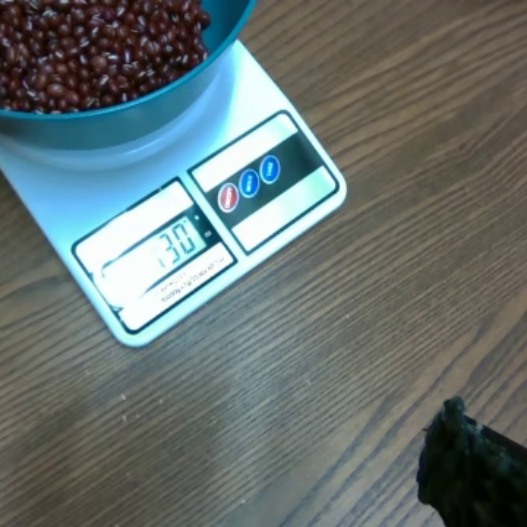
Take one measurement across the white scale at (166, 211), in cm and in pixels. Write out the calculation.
Actual span: about 15.0 cm
Edges: (50, 240), (274, 85)
Span in pixels = sqrt((274 - 50)^2 + (240 - 85)^2) = 272 px
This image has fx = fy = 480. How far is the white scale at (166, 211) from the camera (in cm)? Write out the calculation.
Depth = focal length * actual span / span in pixels = 480 * 15.0 / 272 = 26.5 cm
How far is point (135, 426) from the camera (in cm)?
24.3
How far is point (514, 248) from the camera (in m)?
0.28
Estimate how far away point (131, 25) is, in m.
0.23
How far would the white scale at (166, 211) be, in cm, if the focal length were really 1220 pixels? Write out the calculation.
Depth = focal length * actual span / span in pixels = 1220 * 15.0 / 272 = 67.3 cm
